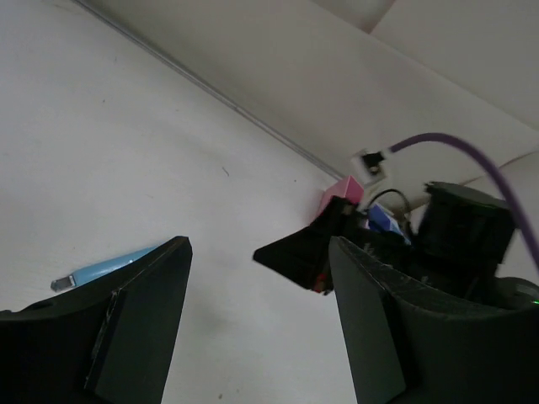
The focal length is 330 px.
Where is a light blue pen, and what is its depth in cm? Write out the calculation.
Location: (87, 273)
Opposite edges: (51, 289), (151, 246)
Apparent size = √((151 - 51)² + (289 - 246)²) = 109 px
Physical size ≈ 10.8 cm
Distance from the camera = focal length · physical size / apparent size = 330 · 10.8 / 109 = 32.7 cm
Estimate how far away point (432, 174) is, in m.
0.871
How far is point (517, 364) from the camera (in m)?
0.041
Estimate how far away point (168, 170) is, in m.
0.464
